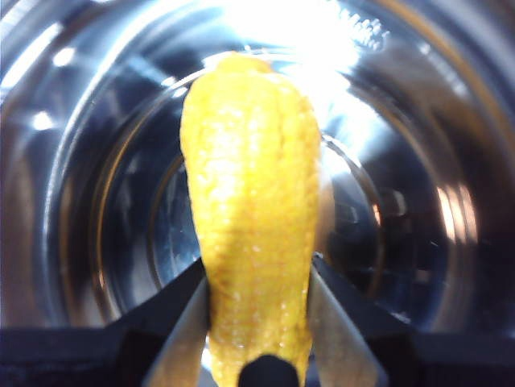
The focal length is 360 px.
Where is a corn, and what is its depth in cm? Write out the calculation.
Pixel: (251, 218)
Edges: (193, 219), (317, 219)
Apparent span = 317 - 193 = 124 px
Actual span ≈ 3.8 cm
Distance from the camera = focal length * actual span / apparent span = 360 * 3.8 / 124 = 11.0 cm
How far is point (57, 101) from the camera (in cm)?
15.3
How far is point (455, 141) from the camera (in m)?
0.131
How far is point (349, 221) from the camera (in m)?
0.176
